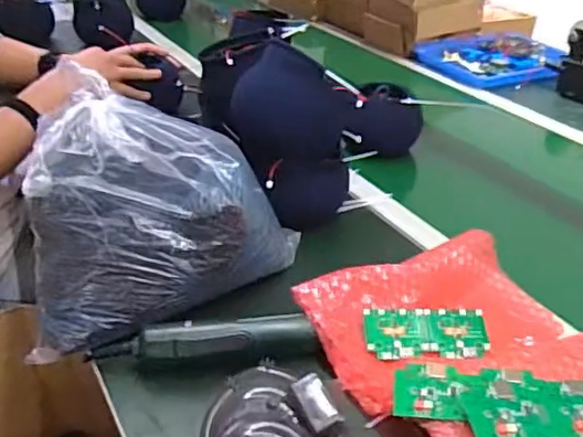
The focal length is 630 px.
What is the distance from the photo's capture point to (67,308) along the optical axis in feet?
2.035

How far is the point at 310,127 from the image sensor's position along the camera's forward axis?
0.754m

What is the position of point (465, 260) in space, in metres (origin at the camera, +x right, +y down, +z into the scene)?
(0.174, 0.042, 0.624)

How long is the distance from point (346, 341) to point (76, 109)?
0.345 metres

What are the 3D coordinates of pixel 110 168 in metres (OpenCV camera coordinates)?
(-0.172, -0.048, 0.610)

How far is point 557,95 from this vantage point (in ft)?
4.078

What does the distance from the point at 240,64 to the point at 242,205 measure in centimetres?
23.0

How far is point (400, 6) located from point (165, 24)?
2.839 ft

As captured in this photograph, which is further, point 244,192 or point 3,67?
point 3,67

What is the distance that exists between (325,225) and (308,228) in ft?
0.079

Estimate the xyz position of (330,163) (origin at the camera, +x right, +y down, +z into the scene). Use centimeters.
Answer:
(4.9, -6.8, 78.3)

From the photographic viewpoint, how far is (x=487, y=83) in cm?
130.1

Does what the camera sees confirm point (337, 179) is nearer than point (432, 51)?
Yes

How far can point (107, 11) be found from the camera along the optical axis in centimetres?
149.4

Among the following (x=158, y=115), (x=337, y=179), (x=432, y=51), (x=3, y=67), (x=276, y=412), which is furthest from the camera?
(x=432, y=51)

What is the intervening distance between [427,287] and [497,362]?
11.2 cm

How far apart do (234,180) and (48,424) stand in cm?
54.8

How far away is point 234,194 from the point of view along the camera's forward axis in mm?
610

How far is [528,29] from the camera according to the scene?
1.584 meters

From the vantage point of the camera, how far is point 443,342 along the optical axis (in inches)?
23.03

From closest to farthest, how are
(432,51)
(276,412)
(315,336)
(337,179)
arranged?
(276,412), (315,336), (337,179), (432,51)

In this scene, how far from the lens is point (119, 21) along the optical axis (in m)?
1.509
